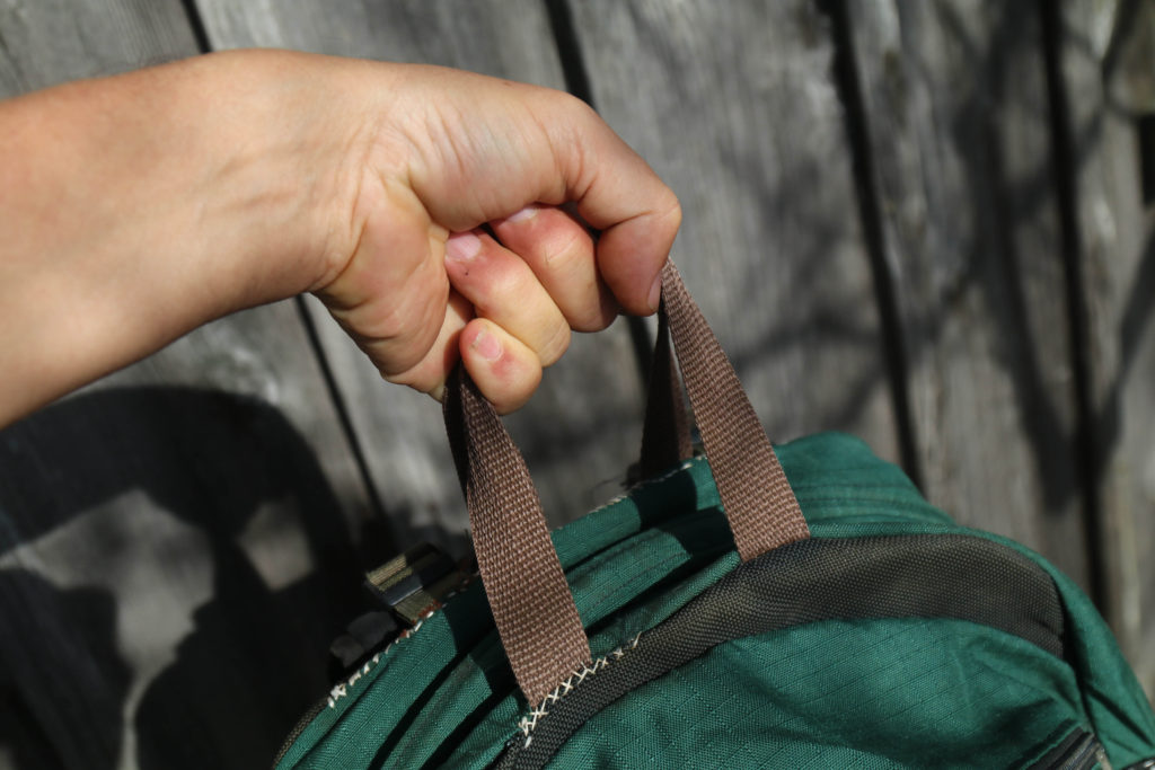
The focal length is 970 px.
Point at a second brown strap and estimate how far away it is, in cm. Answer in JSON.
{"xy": [514, 546], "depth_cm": 27.6}
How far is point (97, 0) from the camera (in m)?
0.347
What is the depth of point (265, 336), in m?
0.399
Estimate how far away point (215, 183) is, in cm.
24.7
